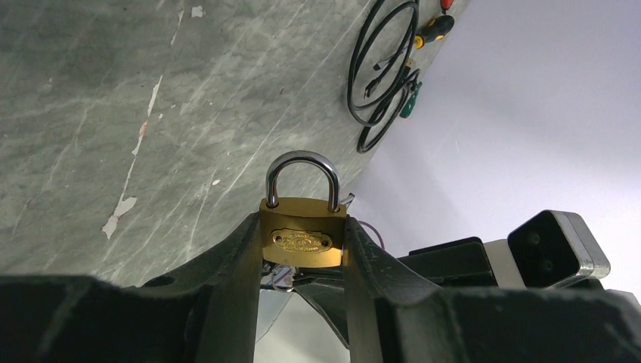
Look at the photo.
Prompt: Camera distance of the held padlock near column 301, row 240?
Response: 14.0 centimeters

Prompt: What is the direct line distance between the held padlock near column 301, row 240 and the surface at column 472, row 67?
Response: 68.8 centimeters

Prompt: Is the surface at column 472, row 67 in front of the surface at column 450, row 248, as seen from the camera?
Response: no

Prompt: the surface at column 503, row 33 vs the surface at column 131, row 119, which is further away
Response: the surface at column 503, row 33

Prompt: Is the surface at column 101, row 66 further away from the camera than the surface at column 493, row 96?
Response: no

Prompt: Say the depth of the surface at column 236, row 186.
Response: 30.9 centimeters

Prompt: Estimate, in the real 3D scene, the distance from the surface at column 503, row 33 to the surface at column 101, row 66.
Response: 73.3 centimeters

